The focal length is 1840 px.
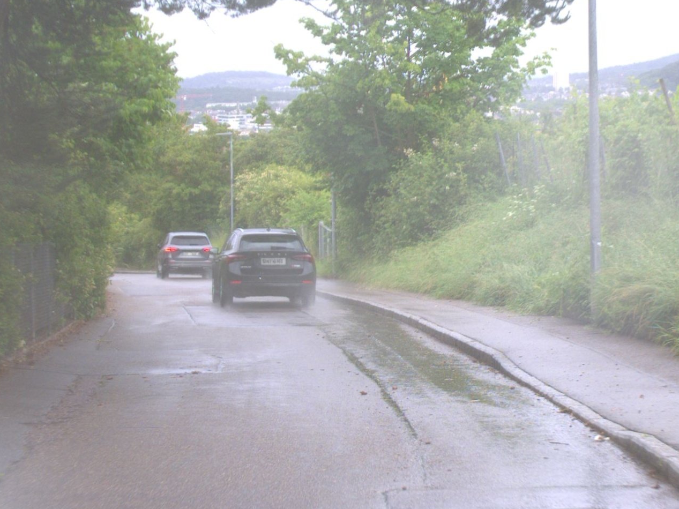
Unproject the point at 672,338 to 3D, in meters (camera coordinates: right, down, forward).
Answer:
(3.41, 0.85, 18.71)

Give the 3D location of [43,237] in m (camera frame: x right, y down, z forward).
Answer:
(-3.14, -0.18, 19.53)

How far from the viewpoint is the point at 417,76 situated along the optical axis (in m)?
43.6

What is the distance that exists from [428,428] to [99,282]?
43.4ft

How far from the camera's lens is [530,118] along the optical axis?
4272cm

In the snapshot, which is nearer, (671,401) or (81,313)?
(671,401)

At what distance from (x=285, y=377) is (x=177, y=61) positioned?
1089 cm

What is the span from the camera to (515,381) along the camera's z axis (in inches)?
677

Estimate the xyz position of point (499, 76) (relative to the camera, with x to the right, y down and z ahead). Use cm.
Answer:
(392, -432, 4482)

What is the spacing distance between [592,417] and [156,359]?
796 cm

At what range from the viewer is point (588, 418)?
13.7 metres

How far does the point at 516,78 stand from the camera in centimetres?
4588

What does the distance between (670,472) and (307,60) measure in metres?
33.4

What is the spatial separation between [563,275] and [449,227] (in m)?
15.1

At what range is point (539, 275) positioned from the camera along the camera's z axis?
2722 cm

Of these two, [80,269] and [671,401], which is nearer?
[671,401]

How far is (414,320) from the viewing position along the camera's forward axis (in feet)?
91.9

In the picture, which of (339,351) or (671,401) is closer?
(671,401)

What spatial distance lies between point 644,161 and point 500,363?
11.0 meters

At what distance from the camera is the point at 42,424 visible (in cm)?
1368

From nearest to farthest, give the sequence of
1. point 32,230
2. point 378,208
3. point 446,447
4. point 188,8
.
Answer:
point 446,447 < point 32,230 < point 188,8 < point 378,208

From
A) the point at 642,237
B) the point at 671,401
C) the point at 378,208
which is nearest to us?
the point at 671,401

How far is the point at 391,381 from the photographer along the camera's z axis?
18.1 meters
